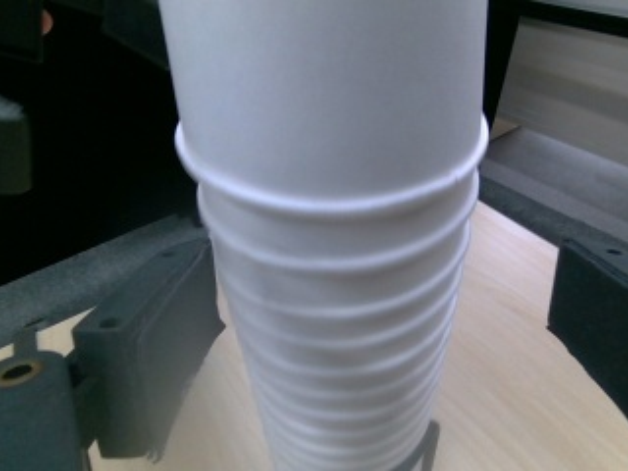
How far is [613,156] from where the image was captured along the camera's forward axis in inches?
49.76

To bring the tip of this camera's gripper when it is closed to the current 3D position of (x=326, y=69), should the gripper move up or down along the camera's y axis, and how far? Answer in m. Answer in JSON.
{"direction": "up", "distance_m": 0.038}

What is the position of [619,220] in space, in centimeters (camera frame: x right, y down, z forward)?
(105.2, -5.1, 139.0)

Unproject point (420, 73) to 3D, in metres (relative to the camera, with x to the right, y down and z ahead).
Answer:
(0.022, -0.034, 0.087)

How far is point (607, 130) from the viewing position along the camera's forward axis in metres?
1.25

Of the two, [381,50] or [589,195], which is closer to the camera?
[381,50]

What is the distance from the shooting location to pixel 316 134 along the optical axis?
0.08m

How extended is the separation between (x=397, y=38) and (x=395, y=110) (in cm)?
1.4

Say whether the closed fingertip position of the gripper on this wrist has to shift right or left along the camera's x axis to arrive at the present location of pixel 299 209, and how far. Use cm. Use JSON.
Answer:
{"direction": "left", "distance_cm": 2.0}

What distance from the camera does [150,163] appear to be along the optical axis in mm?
1410

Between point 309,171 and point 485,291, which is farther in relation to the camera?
point 485,291

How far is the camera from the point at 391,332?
4.66 inches

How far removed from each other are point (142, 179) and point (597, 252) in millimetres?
1496

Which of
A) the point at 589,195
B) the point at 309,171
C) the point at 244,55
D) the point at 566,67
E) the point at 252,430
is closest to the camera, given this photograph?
the point at 244,55

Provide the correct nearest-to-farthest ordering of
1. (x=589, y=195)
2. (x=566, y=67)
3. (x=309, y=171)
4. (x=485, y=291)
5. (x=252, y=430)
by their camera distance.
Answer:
(x=309, y=171) < (x=252, y=430) < (x=485, y=291) < (x=566, y=67) < (x=589, y=195)

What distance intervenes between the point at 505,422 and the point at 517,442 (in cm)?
1.7

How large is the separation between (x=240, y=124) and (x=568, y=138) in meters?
1.58

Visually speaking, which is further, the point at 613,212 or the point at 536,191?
the point at 536,191

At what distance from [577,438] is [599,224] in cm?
134.2

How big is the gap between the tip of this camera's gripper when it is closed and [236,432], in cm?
29.6

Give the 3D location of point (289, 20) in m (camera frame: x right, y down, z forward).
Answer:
(-0.004, -0.034, 0.067)

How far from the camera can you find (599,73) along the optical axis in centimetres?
120.9

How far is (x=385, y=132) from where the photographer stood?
9.1 cm

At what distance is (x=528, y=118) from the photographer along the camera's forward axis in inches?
57.86

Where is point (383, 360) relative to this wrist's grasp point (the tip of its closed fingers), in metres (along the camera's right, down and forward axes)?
(0.005, 0.033, 0.022)

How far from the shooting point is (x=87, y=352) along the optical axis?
6.5cm

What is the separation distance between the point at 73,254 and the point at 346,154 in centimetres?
160.1
